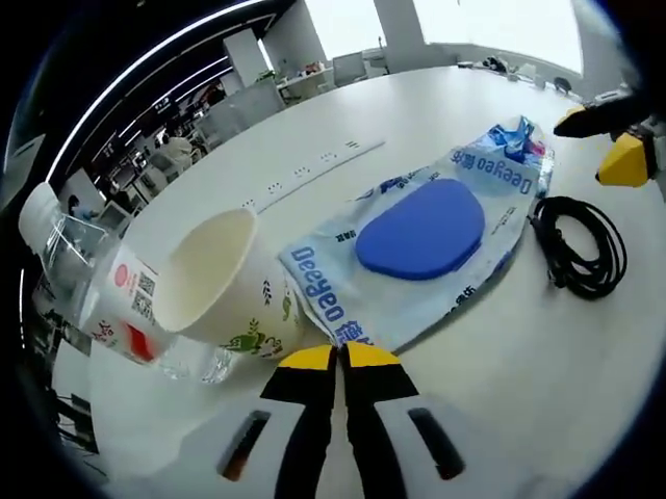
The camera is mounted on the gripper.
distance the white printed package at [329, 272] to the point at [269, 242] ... 3.5 inches
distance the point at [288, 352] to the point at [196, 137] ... 123.4 inches
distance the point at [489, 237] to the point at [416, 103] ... 15.3 inches
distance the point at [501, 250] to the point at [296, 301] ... 5.4 inches
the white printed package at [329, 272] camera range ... 5.7 inches
